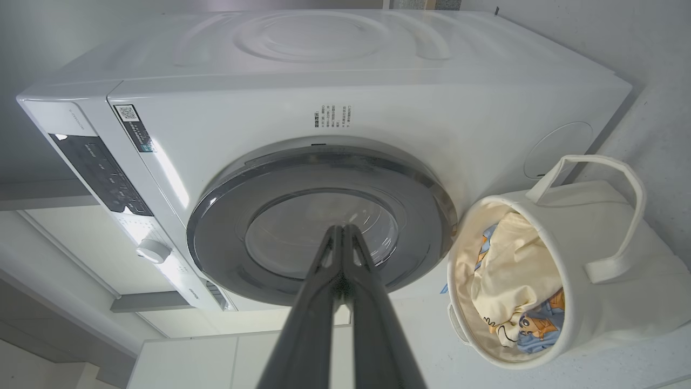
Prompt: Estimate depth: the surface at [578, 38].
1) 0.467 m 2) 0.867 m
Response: 1)

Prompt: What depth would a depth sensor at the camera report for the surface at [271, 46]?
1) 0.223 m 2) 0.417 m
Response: 2)

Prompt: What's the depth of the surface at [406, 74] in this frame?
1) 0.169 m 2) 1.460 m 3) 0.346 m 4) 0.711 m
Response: 3)

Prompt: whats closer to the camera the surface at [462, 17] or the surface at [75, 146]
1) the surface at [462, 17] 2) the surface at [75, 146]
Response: 2)

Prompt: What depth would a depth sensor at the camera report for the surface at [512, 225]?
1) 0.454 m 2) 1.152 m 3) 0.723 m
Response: 1)

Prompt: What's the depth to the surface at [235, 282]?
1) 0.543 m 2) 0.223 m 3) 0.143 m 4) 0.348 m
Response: 1)

